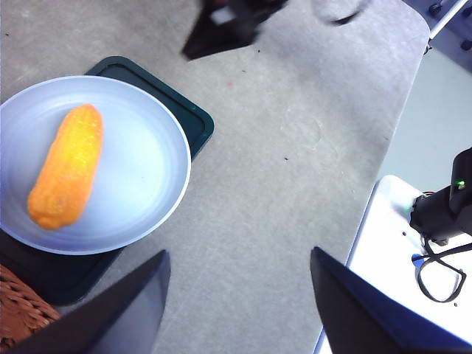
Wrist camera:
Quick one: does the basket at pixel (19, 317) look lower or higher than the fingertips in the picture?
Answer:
lower
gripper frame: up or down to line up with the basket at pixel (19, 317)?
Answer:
down
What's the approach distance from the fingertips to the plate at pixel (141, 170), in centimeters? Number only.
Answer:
25.0
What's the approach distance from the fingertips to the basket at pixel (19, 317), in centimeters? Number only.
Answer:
9.5
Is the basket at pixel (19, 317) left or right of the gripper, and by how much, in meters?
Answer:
0.169 to the left
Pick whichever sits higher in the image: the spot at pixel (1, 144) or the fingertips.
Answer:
the spot at pixel (1, 144)
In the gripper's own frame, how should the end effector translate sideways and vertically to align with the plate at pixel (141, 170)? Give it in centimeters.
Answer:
11.4 to the left, 5.4 down
